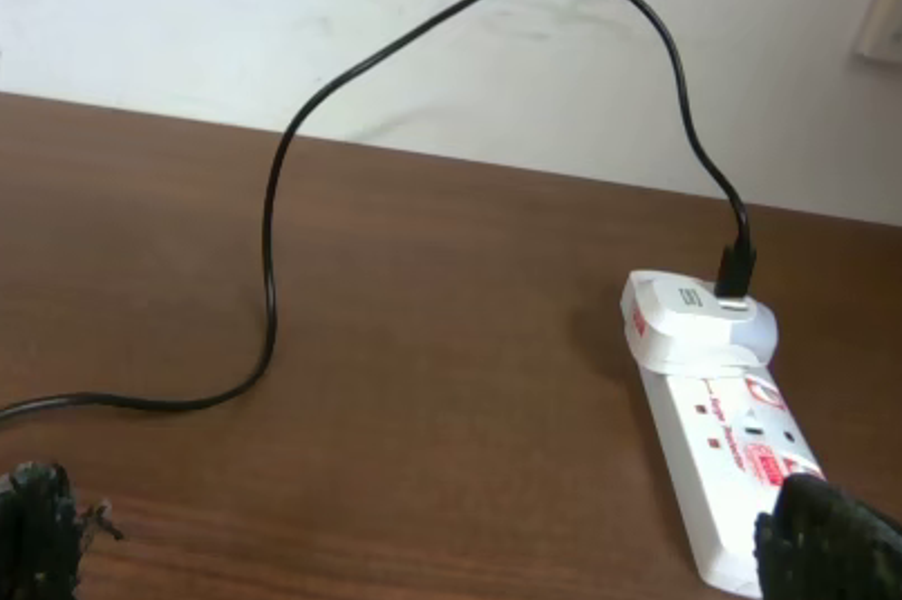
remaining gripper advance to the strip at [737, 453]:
18 centimeters
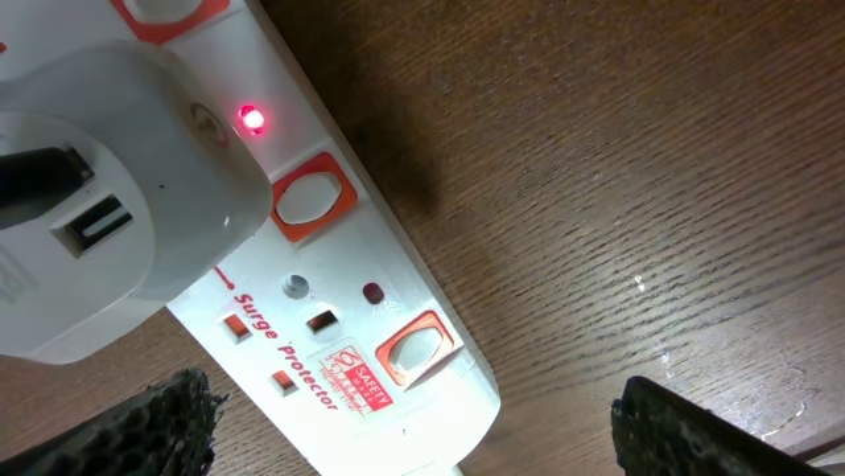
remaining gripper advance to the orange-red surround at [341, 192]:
4 centimeters
